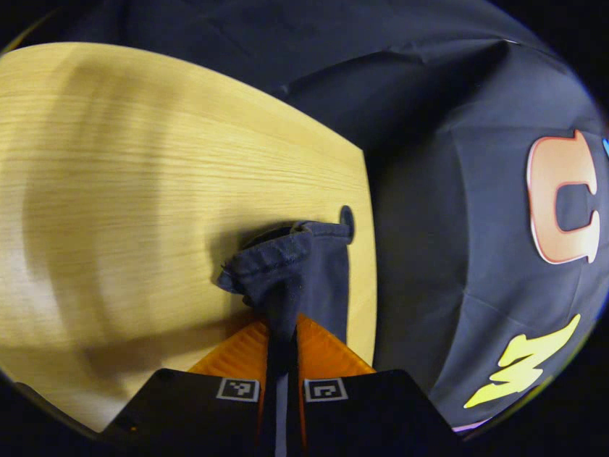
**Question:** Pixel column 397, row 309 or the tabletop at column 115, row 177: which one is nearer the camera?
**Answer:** tabletop at column 115, row 177

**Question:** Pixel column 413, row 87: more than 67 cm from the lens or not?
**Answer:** nope

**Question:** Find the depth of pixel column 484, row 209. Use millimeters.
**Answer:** 328

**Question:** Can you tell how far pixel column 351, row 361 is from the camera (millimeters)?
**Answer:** 89

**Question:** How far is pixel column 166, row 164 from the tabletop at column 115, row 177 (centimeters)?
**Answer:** 3

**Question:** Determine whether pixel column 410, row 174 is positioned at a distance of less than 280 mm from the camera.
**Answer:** nope

